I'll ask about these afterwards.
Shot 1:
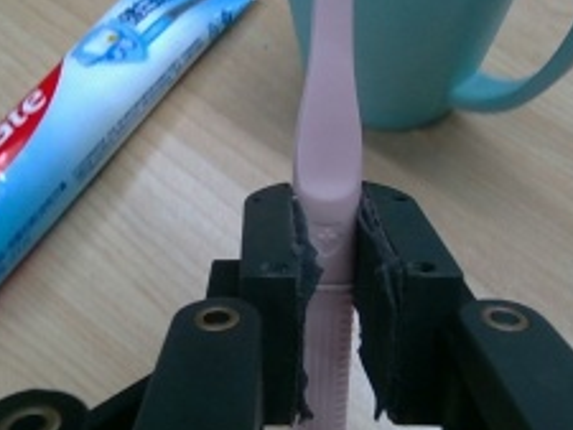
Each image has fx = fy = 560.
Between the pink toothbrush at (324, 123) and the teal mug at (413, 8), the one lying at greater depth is the teal mug.
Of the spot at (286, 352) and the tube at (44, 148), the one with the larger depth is the tube at (44, 148).
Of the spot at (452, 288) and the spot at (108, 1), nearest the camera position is the spot at (452, 288).
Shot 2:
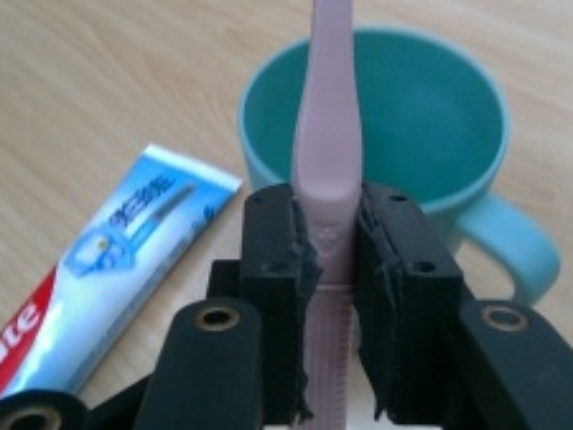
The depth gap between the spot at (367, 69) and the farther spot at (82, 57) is 0.154 meters.
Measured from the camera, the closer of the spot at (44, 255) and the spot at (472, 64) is the spot at (472, 64).
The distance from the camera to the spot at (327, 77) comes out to 0.085 meters.
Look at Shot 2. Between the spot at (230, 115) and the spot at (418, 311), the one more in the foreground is the spot at (418, 311).
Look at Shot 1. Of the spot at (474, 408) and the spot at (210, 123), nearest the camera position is the spot at (474, 408).
